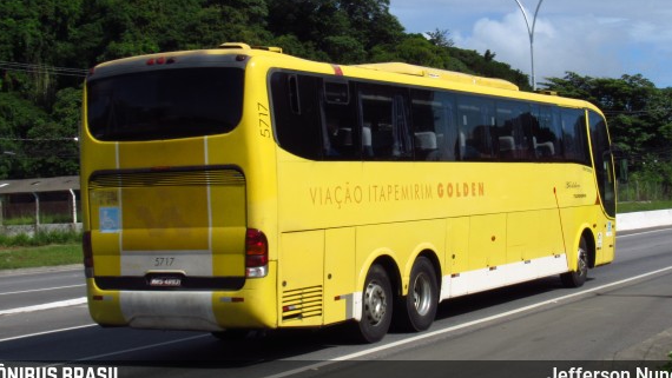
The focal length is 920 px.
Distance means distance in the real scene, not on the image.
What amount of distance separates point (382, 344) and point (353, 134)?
2.64m

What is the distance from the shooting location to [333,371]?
9.78 metres

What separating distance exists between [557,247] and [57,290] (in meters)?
11.0

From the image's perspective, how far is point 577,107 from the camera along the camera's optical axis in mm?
18437

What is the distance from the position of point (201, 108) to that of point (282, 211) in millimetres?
1421

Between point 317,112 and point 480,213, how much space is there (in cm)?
453

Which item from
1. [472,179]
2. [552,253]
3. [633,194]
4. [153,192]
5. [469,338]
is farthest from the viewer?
[633,194]

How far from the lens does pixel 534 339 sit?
11690 mm

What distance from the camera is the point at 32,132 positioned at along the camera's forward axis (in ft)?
256

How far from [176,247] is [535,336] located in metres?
4.97

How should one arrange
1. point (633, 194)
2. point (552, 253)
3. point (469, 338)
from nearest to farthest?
1. point (469, 338)
2. point (552, 253)
3. point (633, 194)

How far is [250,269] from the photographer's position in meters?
9.50

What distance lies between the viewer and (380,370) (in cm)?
977

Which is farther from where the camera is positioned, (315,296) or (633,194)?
(633,194)

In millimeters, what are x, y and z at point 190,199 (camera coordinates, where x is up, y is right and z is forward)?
(-113, -1556, 9812)

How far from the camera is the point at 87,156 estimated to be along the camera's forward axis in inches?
414

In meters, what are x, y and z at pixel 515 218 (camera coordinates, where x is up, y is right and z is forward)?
(-0.49, 3.00, 15.43)

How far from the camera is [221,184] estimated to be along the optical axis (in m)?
9.69

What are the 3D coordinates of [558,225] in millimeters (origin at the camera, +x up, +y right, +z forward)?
(-674, 4097, 17042)

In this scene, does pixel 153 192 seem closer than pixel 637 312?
Yes

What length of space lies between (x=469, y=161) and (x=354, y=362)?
4.72 metres

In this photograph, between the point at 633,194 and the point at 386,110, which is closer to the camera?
the point at 386,110

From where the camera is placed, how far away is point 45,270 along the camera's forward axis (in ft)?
97.7
